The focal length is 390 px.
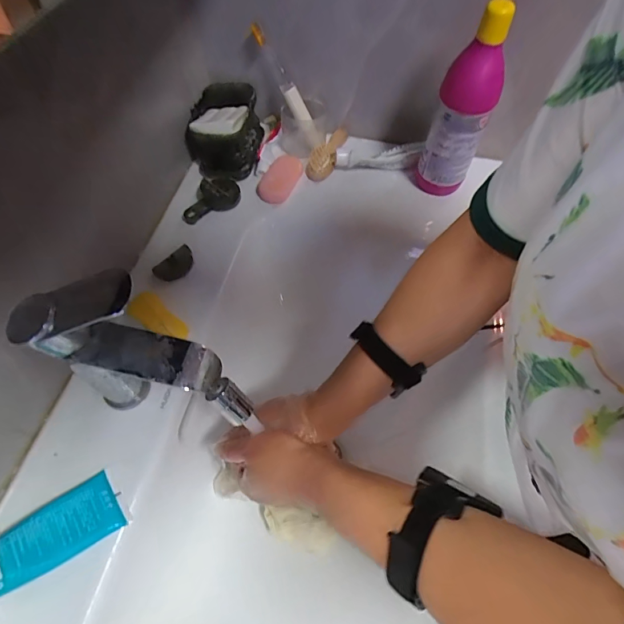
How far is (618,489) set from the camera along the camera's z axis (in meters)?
0.154

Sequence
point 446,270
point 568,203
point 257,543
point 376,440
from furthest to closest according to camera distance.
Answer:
point 376,440
point 257,543
point 446,270
point 568,203

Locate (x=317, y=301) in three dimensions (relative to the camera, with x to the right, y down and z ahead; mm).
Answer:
(8, -16, 599)

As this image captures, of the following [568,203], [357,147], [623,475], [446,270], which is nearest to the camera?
[623,475]

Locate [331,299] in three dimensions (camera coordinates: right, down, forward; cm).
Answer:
(3.0, -2.0, 60.5)

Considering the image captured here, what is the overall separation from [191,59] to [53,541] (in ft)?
2.113

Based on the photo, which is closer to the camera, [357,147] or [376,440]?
[376,440]

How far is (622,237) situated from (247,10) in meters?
0.617

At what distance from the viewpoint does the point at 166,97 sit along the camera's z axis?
2.221 feet

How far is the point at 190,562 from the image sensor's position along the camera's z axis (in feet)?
1.496

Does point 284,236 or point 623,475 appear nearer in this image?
point 623,475

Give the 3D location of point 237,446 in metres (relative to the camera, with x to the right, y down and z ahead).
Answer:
(-0.075, 0.135, 0.397)

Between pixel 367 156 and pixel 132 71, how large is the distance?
14.17 inches

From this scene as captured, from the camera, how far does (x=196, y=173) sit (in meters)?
0.621

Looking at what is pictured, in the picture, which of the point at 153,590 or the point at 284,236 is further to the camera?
the point at 284,236

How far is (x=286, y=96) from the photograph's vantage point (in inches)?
23.74

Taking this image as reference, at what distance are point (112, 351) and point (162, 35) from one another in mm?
415

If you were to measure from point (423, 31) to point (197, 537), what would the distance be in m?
0.709

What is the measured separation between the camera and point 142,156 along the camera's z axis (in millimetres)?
580

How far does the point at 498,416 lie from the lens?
1.441 ft

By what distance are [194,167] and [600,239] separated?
0.580 metres

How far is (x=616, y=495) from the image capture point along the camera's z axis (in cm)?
15.4

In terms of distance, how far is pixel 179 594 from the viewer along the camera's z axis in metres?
0.435
